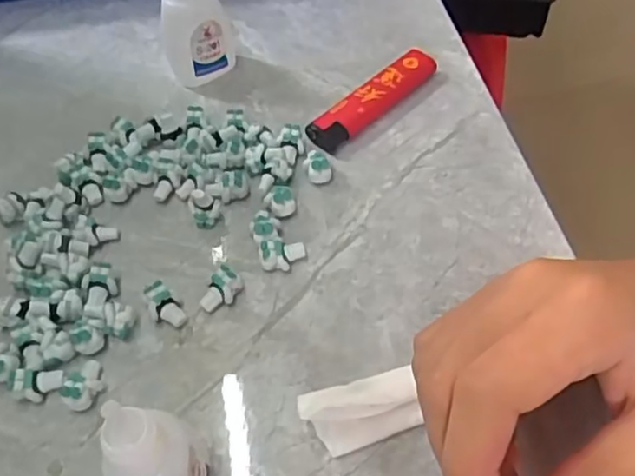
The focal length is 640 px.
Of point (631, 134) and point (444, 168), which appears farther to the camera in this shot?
point (631, 134)

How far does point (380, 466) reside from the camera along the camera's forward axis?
0.219 metres

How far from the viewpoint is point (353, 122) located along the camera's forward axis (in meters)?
0.306

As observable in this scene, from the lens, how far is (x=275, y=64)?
34.9 centimetres

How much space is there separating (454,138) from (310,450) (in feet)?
0.537

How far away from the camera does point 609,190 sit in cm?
153.2

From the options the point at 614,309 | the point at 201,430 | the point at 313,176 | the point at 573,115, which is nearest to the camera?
the point at 614,309

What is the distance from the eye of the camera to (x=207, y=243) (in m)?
0.280

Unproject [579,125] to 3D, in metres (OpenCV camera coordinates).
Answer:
(0.623, -0.267, 1.510)

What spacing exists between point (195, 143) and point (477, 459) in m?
0.196

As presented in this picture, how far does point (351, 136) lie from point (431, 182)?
45 millimetres

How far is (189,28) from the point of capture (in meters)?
0.316

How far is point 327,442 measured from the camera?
22.2 cm

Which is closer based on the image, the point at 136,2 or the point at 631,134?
the point at 136,2

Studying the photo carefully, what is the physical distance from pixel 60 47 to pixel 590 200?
1.416 m

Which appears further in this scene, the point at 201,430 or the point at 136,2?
the point at 136,2

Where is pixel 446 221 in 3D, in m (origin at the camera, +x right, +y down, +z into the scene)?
(0.057, -0.007, 0.279)

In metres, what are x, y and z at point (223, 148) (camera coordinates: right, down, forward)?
(-0.045, -0.042, 0.303)

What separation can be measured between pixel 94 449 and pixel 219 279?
77 millimetres

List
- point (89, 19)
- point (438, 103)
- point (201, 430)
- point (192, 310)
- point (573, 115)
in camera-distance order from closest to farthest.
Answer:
point (201, 430) → point (192, 310) → point (438, 103) → point (89, 19) → point (573, 115)

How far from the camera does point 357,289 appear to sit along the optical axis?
262 millimetres

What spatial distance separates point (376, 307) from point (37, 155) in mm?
187

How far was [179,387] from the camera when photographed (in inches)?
9.46
